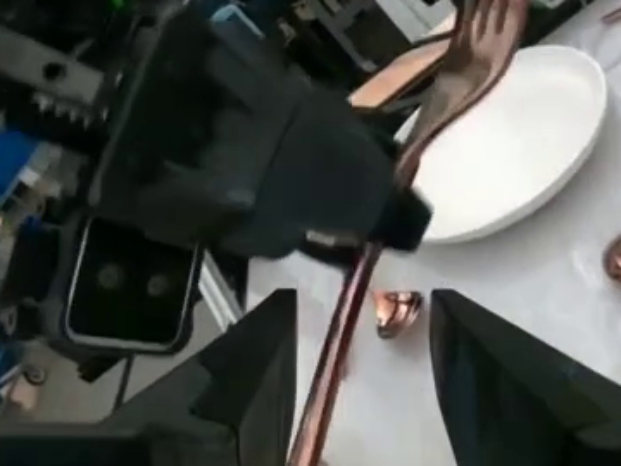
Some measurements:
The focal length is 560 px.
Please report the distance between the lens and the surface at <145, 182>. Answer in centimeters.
about 14.9 centimeters
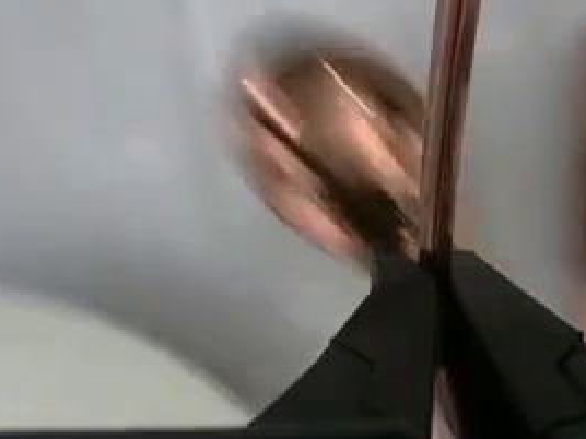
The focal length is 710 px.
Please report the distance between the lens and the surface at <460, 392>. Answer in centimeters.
about 8.7 centimeters
